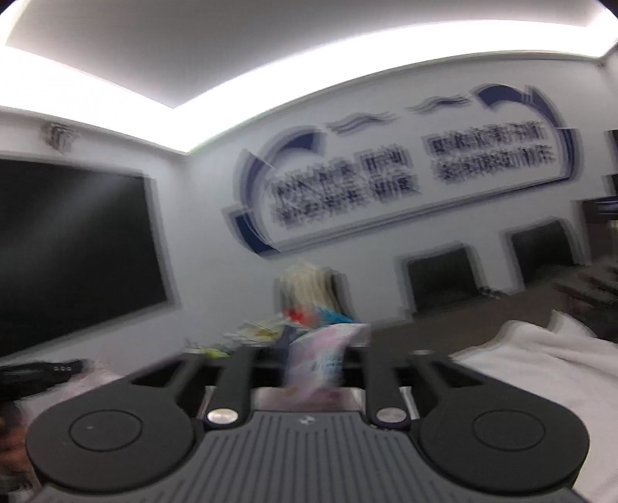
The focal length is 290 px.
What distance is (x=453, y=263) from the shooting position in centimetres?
160.9

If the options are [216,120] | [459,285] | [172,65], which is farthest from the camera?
[216,120]

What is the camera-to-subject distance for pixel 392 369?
76mm

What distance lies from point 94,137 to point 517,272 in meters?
3.53

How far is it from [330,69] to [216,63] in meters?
1.13

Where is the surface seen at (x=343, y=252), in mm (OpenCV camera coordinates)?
(345, -77, 2770)

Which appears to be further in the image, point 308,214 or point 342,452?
point 308,214

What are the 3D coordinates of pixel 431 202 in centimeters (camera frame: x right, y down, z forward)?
(117.0, -55.3, 249.7)

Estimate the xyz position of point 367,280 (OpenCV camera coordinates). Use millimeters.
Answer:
(577, 189, 2714)

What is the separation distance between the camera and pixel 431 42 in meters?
2.01

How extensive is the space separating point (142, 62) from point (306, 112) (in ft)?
5.68

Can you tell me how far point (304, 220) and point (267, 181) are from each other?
1.932 feet

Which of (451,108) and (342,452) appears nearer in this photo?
(342,452)

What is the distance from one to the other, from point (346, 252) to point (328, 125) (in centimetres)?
130.9

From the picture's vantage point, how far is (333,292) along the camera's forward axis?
6.606 feet

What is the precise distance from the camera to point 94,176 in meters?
1.96

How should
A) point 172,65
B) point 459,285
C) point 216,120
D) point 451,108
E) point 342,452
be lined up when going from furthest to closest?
point 216,120 > point 451,108 > point 172,65 > point 459,285 > point 342,452

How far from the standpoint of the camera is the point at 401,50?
2162 millimetres

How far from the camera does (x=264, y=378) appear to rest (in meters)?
0.09

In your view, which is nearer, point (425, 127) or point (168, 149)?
point (425, 127)

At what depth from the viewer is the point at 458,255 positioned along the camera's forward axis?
5.262 ft

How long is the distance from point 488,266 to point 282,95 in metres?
2.70

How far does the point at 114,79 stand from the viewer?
168.9cm
